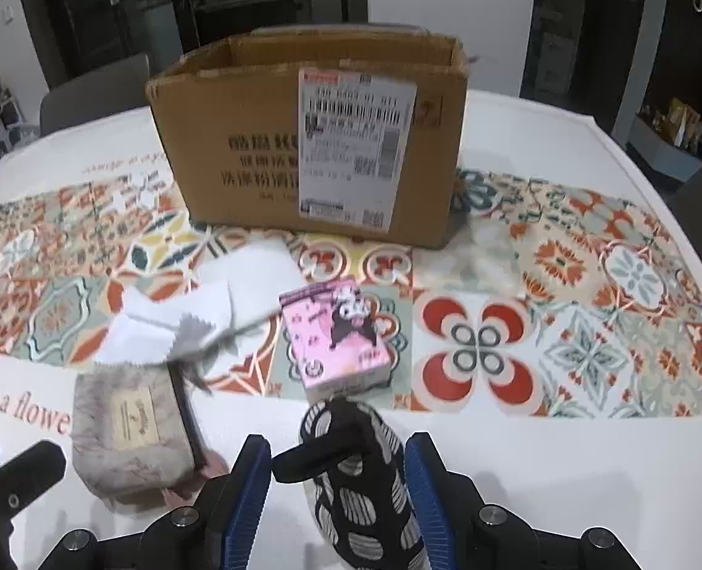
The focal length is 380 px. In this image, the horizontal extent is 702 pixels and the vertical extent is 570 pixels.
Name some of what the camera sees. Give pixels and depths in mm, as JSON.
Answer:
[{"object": "grey pouch", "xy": [128, 431], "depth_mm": 184}, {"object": "pink cartoon pack", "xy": [338, 338], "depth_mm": 217}, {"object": "open cardboard box", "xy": [307, 147], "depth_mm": 254}]

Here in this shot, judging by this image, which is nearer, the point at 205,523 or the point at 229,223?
the point at 205,523

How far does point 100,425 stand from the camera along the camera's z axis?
180mm

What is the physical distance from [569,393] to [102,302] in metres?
0.37

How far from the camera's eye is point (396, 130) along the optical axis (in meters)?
0.23

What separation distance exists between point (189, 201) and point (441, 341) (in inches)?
9.61

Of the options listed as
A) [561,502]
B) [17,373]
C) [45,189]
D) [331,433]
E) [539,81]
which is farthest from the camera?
[539,81]

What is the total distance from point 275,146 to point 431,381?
0.632 feet

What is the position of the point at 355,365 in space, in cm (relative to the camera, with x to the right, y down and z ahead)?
(0.2, 4.4, 20.6)

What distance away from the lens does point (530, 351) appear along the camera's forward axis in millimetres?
240

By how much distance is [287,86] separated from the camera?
0.719 feet

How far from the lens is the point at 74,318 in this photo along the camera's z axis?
0.27 meters

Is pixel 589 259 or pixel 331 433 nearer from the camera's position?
pixel 331 433

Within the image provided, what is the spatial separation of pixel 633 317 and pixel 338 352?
0.25 metres

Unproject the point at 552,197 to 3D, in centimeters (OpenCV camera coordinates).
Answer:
(21.9, -10.2, 36.8)

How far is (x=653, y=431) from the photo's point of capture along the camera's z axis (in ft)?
0.63

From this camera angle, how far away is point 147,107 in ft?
2.10

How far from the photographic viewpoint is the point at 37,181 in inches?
19.41
